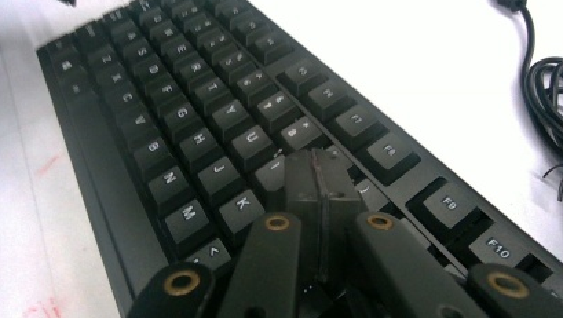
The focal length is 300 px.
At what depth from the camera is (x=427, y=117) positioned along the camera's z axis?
0.151 meters

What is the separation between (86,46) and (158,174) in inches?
4.40

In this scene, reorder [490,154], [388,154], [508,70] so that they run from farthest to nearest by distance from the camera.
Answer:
[508,70], [490,154], [388,154]

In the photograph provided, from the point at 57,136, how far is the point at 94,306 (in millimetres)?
100

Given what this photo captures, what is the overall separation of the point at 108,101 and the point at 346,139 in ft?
0.396

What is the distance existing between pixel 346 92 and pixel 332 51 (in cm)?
6.0

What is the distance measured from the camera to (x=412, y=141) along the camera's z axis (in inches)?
4.70

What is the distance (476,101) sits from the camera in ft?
0.503

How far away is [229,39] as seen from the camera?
0.162m

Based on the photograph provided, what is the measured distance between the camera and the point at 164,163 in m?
0.128

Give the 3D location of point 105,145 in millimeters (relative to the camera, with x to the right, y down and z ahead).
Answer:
(-82, -6, 138)

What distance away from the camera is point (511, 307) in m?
0.048

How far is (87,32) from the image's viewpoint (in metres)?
0.184

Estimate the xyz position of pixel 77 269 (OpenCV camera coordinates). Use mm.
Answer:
(-87, 47, 128)

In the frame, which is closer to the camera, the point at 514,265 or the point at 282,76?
the point at 514,265

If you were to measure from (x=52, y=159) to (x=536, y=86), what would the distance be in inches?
9.94

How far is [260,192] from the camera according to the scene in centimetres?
11.7

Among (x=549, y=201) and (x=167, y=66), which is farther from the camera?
(x=167, y=66)

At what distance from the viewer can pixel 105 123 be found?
14.5cm

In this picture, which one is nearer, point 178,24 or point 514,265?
point 514,265

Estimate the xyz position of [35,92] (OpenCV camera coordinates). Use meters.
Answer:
(-0.156, -0.042, 0.188)

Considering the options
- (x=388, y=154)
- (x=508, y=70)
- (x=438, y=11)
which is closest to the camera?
(x=388, y=154)

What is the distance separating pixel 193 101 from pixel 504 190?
0.484ft
